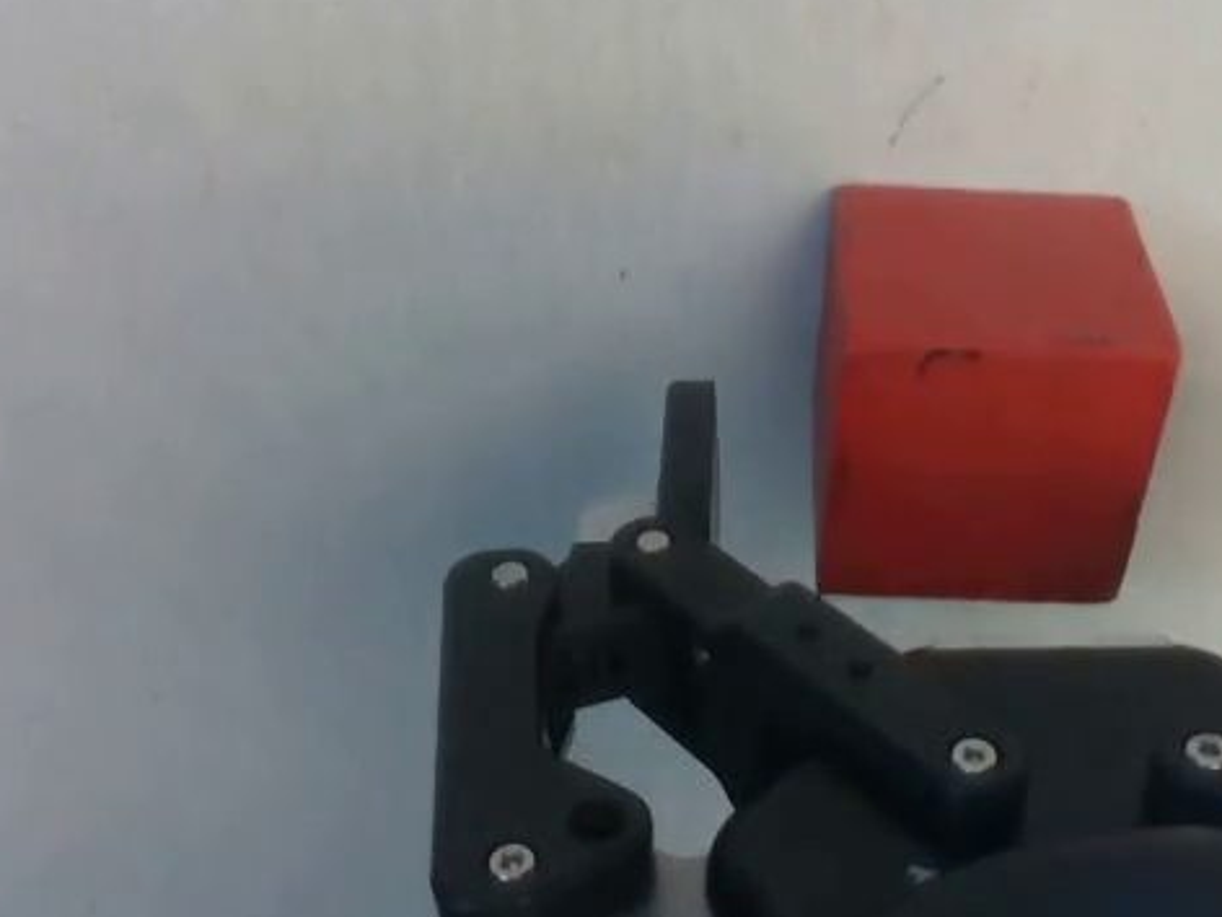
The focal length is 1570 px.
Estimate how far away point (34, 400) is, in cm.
28.9
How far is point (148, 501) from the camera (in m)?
0.304
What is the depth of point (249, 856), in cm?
37.0
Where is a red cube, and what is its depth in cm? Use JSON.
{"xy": [998, 363], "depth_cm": 22.7}
